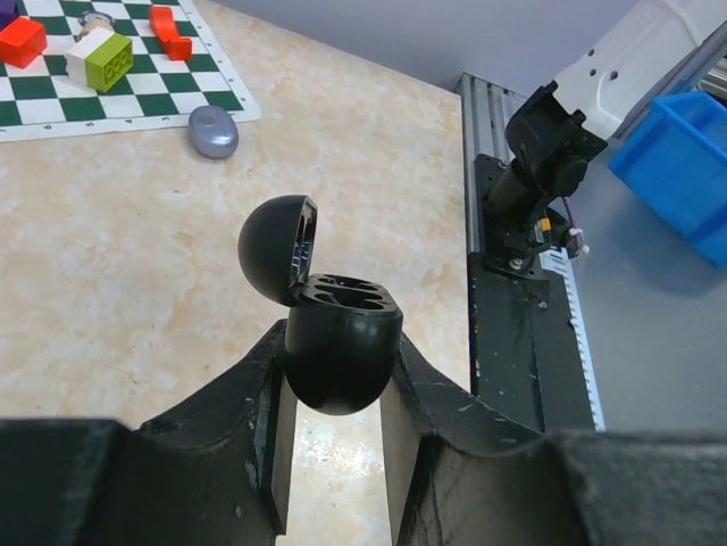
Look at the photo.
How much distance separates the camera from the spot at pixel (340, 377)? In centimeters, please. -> 9.4 centimeters
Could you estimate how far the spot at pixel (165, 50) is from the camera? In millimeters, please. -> 575 millimeters
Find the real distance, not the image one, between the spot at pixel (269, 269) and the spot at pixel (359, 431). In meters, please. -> 0.306 meters
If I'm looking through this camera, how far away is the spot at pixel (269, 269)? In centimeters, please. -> 9.8 centimeters
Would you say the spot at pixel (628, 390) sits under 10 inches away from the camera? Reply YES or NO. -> NO
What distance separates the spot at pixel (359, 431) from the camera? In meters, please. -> 0.378 meters
